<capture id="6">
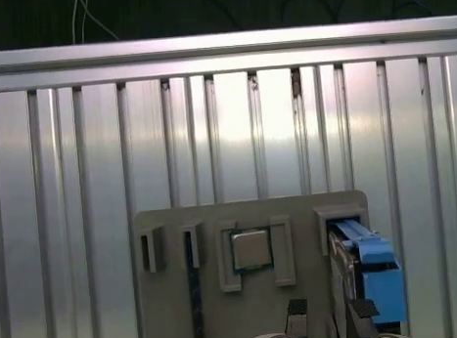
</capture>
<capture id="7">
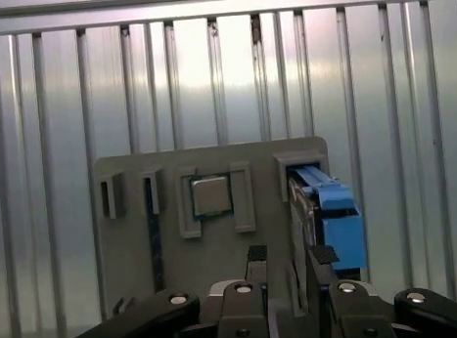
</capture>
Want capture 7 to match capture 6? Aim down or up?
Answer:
Up
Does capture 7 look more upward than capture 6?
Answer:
No
